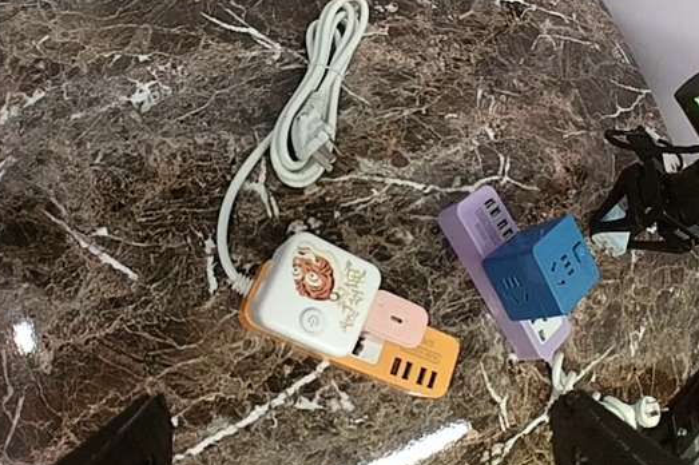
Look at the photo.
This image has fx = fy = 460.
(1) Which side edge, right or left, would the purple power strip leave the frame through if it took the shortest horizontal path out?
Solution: right
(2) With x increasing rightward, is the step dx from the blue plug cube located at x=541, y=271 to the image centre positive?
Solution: no
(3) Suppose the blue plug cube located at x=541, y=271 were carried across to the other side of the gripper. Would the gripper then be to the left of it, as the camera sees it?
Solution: no
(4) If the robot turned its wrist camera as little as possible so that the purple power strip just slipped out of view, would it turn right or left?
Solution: left
